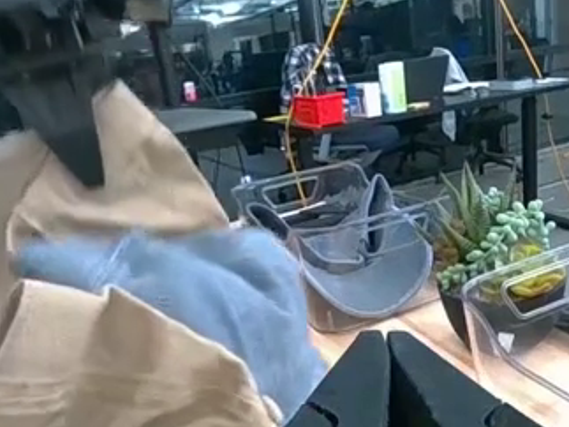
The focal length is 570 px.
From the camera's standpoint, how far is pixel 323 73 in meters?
2.872

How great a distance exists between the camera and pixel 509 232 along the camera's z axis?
437 millimetres

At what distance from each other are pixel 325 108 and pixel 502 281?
2233 mm

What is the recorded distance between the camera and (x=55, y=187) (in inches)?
13.48

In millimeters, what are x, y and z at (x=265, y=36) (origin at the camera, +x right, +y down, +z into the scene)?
(-116, -1180, 3951)

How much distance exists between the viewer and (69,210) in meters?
0.343

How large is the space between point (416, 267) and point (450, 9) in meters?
4.087

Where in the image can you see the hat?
(117, 325)

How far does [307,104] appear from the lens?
2.649m

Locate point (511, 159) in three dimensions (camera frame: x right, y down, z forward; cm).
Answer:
(164.9, -38.9, 403.1)

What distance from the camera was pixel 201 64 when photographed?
153.77 inches

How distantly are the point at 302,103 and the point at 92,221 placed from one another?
2389 millimetres

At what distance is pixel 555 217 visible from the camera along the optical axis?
10.722 feet

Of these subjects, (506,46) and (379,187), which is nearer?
(379,187)

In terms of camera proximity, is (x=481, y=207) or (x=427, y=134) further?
(x=427, y=134)

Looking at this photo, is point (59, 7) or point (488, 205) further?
point (488, 205)

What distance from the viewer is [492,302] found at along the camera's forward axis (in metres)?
0.419

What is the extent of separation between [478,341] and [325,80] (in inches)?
99.13
